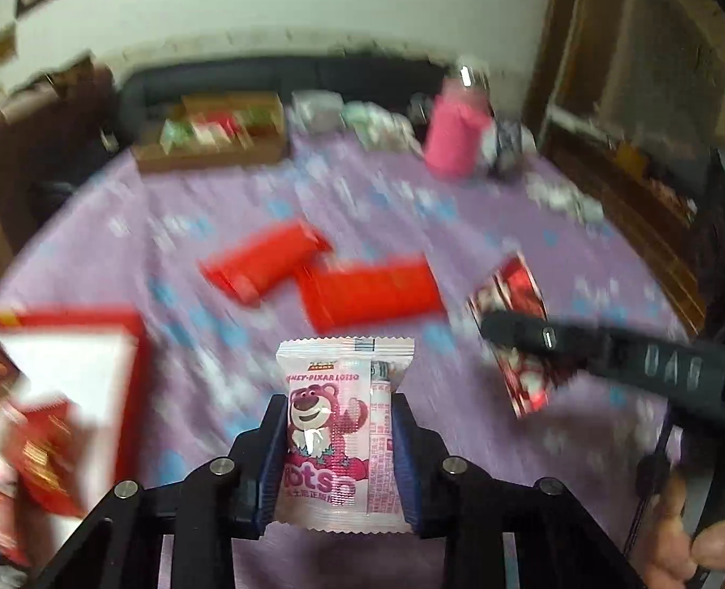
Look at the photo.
- So how far is the open red box at (134,342) from the purple tablecloth at (460,224)?
- 0.330 m.
- Depth to the purple tablecloth at (460,224), please.
- 0.356 m.
- how far is the pink bear packet at (345,437) from the spot at (475,269) in real life
- 0.249 m.
- Quick one: the open red box at (134,342) or the pink bear packet at (345,437), which is farther out from the camera?
- The open red box.
- Can you measure the spot at (481,397) to the spot at (200,496)?
- 0.192 m.
